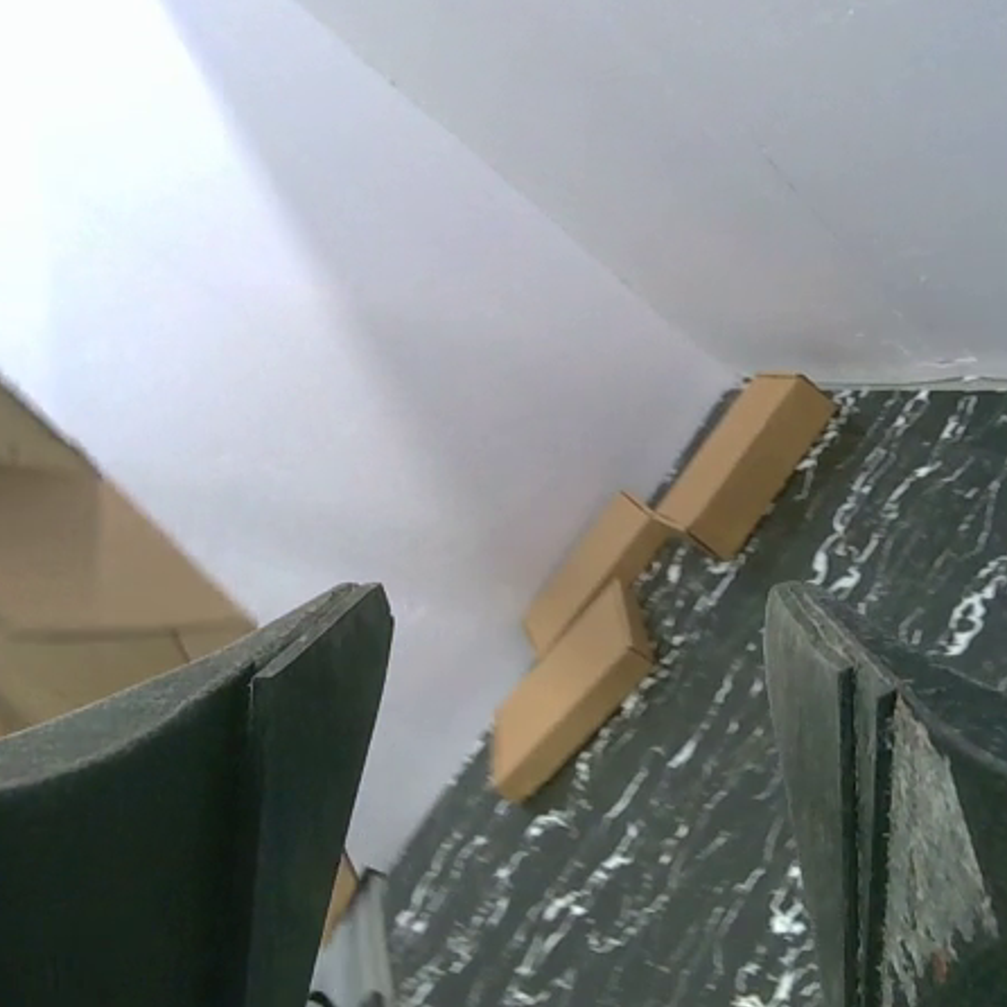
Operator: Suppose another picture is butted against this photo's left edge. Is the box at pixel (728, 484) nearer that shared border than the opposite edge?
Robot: no
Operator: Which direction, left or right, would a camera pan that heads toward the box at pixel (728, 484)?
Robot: right
